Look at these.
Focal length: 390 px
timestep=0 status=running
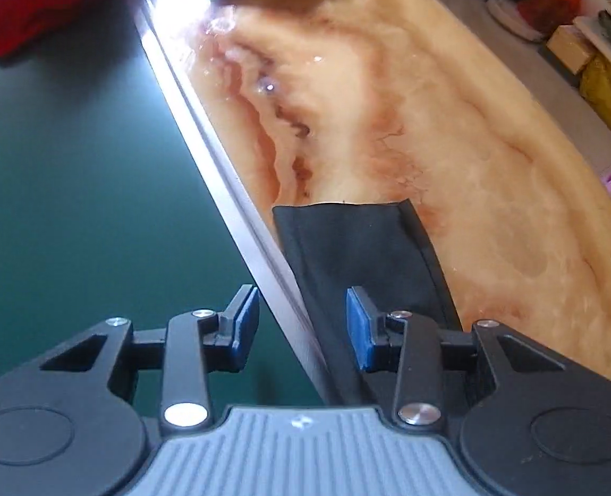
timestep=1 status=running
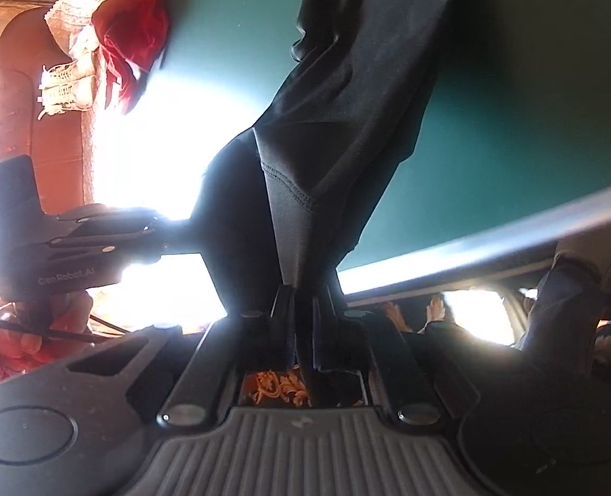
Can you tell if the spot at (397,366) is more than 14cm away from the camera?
nope
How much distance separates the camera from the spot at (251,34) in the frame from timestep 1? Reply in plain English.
That's 39.1cm.
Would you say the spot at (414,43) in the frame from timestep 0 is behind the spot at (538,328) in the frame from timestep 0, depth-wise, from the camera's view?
yep
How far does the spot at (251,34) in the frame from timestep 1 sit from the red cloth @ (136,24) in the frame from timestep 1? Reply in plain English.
Around 31.7cm.
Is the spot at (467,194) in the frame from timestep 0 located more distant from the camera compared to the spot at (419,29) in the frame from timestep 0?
nope
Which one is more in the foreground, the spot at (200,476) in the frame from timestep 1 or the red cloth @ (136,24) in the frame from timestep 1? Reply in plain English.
The spot at (200,476) in the frame from timestep 1, I think.
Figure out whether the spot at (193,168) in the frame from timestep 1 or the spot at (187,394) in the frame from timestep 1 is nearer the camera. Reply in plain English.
The spot at (187,394) in the frame from timestep 1 is nearer.
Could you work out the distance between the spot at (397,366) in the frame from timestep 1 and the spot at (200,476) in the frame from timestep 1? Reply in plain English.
The distance is about 4.2cm.
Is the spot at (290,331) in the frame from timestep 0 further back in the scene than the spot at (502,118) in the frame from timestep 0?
nope
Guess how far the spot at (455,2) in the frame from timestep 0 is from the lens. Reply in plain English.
It's 128.7cm away.
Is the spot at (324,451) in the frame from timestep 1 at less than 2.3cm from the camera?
nope
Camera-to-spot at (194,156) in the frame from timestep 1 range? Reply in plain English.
Somewhere near 50.4cm.
